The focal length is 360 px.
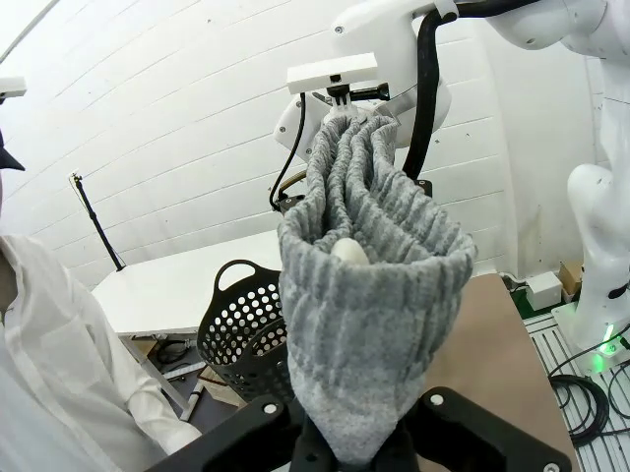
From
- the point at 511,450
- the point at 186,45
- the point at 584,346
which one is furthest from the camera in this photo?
the point at 186,45

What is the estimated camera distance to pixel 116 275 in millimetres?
1587

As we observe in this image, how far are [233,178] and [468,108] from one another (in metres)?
1.217

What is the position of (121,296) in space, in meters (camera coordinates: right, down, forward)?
(-0.810, 0.237, 1.345)

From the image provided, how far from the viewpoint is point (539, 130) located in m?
1.445

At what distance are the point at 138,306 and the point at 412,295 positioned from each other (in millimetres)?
1359

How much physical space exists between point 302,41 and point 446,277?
168.2 cm

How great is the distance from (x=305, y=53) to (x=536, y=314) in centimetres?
162.9

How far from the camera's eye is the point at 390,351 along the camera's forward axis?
7.2cm

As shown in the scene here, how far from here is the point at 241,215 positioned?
6.091 ft

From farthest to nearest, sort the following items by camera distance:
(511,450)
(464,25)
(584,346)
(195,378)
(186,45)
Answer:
(195,378) → (186,45) → (464,25) → (584,346) → (511,450)

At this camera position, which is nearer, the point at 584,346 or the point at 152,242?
the point at 584,346

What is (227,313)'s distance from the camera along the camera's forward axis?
68.7cm

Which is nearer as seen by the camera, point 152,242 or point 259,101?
point 259,101

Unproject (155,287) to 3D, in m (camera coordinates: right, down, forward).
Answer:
(-0.628, 0.187, 1.313)

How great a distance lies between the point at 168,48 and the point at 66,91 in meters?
0.763

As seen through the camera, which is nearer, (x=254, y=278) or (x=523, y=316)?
(x=254, y=278)

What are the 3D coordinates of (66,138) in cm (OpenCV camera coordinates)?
(-153.1, -63.6, 177.1)

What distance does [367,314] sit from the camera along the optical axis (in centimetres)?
6.9

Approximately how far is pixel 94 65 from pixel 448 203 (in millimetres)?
2088

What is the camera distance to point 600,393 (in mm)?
487

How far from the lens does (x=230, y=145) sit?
1711 mm

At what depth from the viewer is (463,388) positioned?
1.742 ft
